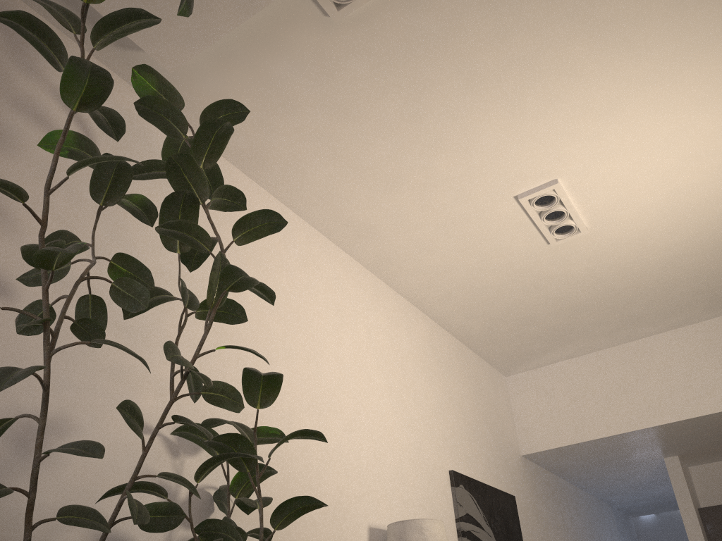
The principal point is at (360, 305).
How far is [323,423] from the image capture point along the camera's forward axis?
341 cm

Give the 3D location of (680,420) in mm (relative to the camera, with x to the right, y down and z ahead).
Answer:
(2745, 993, 5371)

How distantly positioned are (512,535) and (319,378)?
2.61 meters

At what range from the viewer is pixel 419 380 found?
4627mm

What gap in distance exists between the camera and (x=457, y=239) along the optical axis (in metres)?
4.23

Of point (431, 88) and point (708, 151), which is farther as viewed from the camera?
point (708, 151)

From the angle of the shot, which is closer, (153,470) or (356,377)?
(153,470)

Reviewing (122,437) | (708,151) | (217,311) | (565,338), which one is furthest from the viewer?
(565,338)

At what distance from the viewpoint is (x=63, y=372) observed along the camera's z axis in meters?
2.17

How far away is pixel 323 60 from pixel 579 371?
4.26m

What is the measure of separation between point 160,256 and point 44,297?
1.36 m

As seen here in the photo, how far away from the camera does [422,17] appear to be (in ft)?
9.00

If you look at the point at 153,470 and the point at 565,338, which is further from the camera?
the point at 565,338

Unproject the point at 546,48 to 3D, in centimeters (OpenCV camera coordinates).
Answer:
(87, -120, 293)

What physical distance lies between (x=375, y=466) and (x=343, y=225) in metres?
1.52

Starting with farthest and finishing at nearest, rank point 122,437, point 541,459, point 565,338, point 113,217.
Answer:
point 541,459 → point 565,338 → point 113,217 → point 122,437

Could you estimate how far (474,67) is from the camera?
9.83 ft

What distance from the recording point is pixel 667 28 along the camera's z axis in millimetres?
2872

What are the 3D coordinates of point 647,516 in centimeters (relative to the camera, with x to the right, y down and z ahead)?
(429, 318, 935)

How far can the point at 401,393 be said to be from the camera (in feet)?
14.1

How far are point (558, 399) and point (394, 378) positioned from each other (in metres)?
2.45

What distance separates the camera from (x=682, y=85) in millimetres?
3176

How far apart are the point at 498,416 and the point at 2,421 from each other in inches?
196
